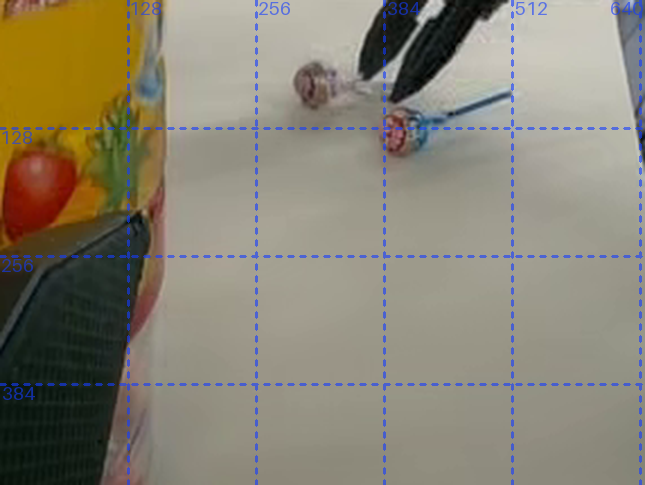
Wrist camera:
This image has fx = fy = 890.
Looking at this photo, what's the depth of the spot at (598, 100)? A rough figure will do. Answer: 55 cm.
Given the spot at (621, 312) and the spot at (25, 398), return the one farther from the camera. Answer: The spot at (621, 312).
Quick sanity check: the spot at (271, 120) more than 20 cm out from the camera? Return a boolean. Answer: True
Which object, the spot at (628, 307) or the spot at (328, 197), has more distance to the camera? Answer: The spot at (328, 197).
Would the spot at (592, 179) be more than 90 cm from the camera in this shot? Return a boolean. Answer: False
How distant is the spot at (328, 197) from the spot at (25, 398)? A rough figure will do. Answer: 35 cm.
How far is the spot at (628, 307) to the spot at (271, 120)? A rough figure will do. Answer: 22 cm.
